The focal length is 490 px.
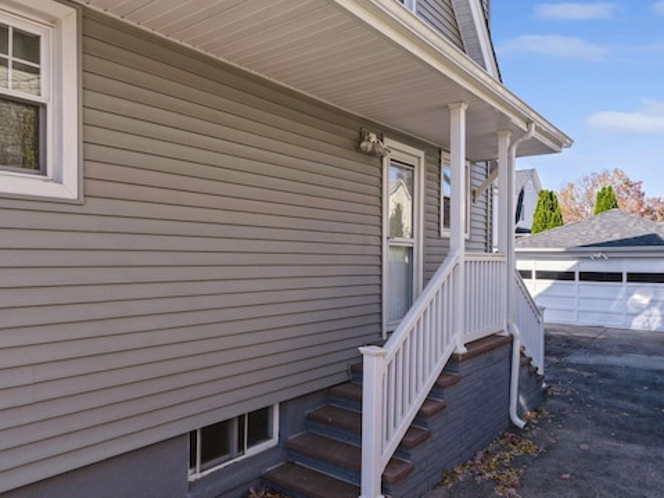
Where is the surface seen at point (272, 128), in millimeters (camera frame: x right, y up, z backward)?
(-482, 976, -4010)

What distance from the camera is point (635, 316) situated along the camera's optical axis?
43.7 feet

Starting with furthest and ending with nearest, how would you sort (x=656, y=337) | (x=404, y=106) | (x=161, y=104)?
1. (x=656, y=337)
2. (x=404, y=106)
3. (x=161, y=104)

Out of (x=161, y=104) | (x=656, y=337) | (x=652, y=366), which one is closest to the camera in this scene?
(x=161, y=104)

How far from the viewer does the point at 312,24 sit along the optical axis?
304 centimetres

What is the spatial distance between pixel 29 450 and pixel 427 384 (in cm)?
282

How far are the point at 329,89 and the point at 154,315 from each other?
93.4 inches

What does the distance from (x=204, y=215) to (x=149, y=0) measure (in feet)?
4.37

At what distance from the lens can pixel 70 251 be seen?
273cm

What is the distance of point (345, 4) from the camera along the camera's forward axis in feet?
9.24

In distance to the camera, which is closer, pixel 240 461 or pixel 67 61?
pixel 67 61

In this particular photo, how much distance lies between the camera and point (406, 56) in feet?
11.5

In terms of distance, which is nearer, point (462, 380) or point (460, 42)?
point (462, 380)

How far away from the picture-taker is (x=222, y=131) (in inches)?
142

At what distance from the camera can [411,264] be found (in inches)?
230

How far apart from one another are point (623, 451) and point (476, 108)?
12.2 ft

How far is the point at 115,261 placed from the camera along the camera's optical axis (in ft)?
9.60

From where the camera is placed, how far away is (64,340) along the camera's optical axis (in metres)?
2.70

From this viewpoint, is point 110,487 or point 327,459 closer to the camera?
point 110,487

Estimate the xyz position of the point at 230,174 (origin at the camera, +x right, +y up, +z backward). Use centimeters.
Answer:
(-75, 55, -365)

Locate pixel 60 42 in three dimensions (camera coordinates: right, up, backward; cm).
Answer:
(-148, 112, -271)

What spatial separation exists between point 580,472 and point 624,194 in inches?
1336

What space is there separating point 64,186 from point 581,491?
4.41 m
